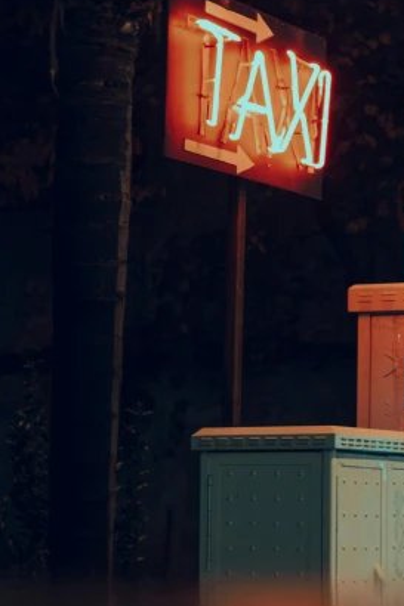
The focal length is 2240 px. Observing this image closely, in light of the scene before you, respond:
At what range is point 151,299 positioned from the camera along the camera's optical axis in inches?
981

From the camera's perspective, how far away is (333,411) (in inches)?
963

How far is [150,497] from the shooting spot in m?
24.5

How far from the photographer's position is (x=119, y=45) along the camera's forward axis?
54.9ft

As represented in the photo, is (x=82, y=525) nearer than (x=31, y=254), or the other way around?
(x=82, y=525)

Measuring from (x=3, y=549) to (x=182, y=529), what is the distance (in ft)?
9.16

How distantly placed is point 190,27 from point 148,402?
9369 millimetres

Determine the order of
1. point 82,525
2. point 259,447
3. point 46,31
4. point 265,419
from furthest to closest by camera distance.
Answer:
point 265,419, point 46,31, point 82,525, point 259,447

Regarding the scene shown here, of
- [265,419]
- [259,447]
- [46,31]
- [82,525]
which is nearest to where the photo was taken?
[259,447]

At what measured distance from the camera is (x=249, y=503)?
44.5ft

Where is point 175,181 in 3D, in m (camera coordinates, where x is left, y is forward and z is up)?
(0.29, 24.31, 1.33)

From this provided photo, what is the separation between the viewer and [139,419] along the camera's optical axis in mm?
24966

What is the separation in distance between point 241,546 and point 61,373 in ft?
10.9

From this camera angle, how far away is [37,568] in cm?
1859

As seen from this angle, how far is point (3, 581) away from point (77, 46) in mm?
4331

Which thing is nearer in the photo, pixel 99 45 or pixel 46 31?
pixel 99 45

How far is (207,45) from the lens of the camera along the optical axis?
53.7 ft

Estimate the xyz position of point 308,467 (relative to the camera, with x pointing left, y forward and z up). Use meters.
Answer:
(-0.64, 13.41, -0.99)

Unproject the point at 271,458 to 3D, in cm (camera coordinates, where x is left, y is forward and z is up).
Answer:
(-42, 1355, -95)

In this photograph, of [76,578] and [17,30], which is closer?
[76,578]

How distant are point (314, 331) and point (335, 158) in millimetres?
3251

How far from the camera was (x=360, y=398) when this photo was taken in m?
15.5

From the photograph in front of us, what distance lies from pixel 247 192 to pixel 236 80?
727 cm
